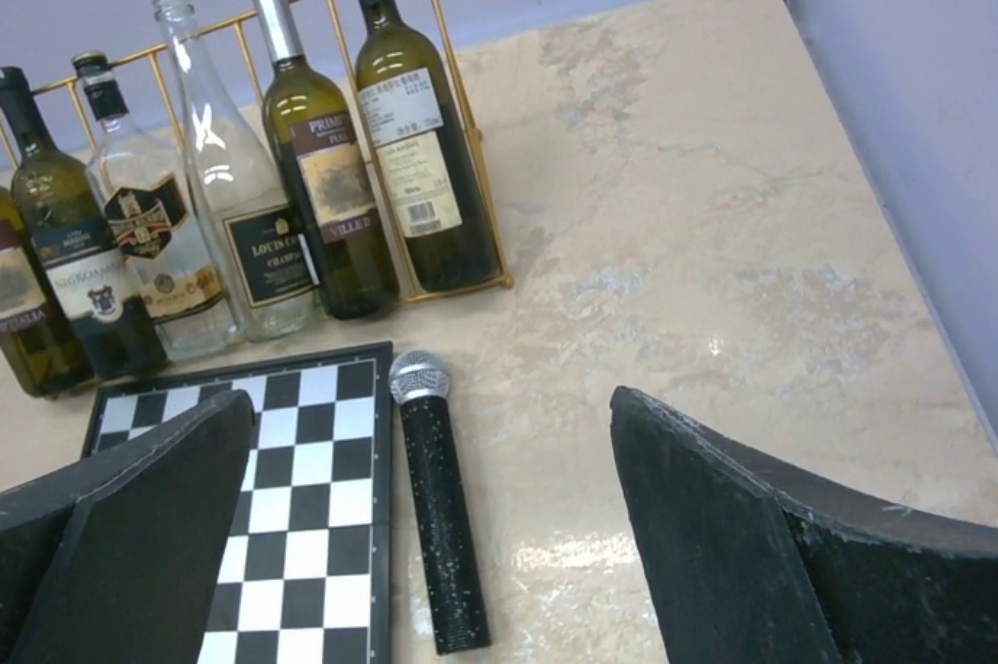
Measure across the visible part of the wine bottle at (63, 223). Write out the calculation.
Actual size ≈ 6.4 cm
Edge pixels: (30, 238), (99, 208)
Size in the image = √((99 - 30)² + (238 - 208)²) = 75 px
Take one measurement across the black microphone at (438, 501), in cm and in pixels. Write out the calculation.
Actual size ≈ 3.5 cm
Edge pixels: (415, 505), (462, 497)
Size in the image = √((462 - 415)² + (505 - 497)²) = 48 px
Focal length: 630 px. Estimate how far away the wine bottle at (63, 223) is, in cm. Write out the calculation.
Depth = focal length × actual size / size in the image = 630 × 6.4 / 75 = 53.8 cm
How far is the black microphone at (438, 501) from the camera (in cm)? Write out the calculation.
Depth = focal length × actual size / size in the image = 630 × 3.5 / 48 = 45.9 cm
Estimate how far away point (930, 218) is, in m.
0.48
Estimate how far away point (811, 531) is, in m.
0.07
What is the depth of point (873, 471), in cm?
42.2
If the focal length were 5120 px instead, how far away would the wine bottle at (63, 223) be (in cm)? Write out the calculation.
Depth = focal length × actual size / size in the image = 5120 × 6.4 / 75 = 436.9 cm
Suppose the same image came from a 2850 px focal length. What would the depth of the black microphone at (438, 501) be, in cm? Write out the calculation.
Depth = focal length × actual size / size in the image = 2850 × 3.5 / 48 = 207.8 cm
